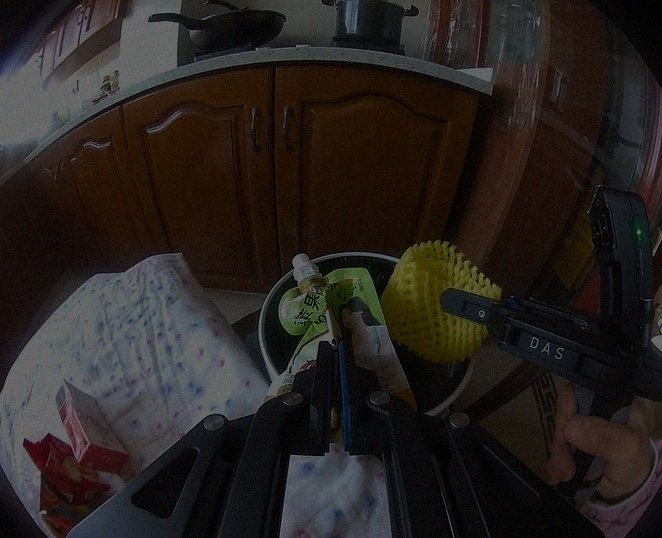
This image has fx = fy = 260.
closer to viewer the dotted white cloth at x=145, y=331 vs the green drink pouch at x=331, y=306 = The green drink pouch.
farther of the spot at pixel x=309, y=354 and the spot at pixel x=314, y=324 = The spot at pixel x=314, y=324.
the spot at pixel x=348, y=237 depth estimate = 67.6 centimetres.
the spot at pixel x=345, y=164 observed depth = 53.9 centimetres.
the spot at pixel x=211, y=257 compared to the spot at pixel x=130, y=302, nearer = The spot at pixel x=130, y=302.
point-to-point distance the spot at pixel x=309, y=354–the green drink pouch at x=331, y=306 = 3.4 centimetres.
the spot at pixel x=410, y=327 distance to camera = 18.2 centimetres.
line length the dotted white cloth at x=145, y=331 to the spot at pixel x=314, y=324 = 22.6 centimetres.
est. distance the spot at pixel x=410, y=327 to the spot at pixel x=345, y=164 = 46.0 centimetres.
